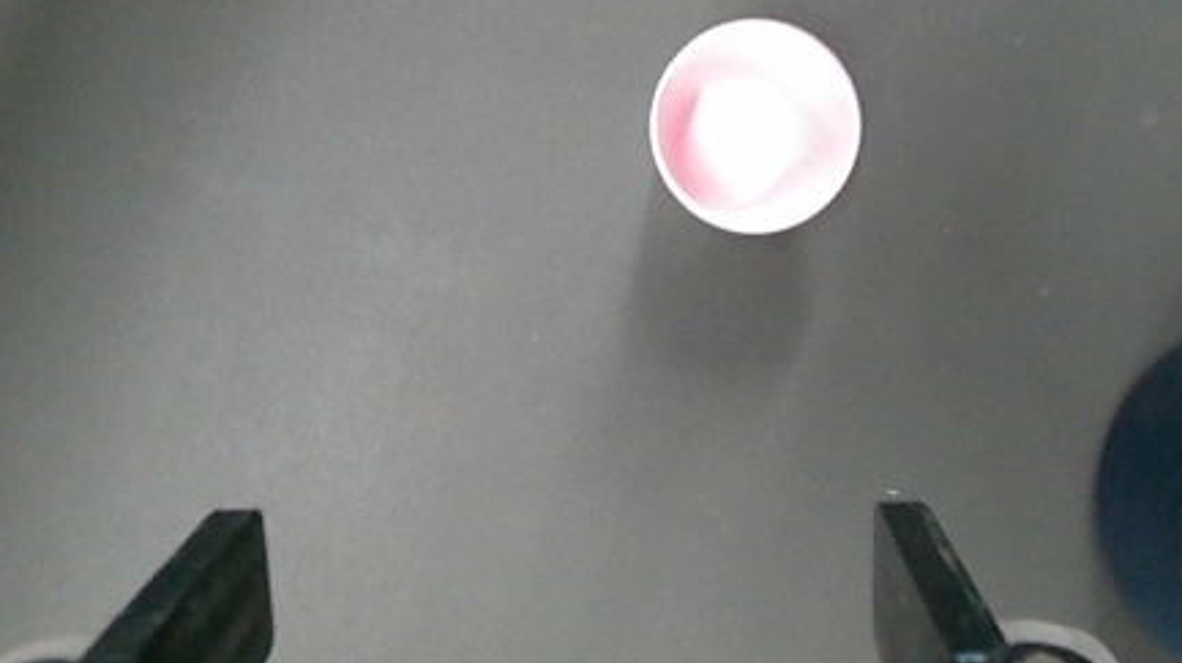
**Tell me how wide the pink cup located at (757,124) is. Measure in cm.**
Roughly 7.6 cm.

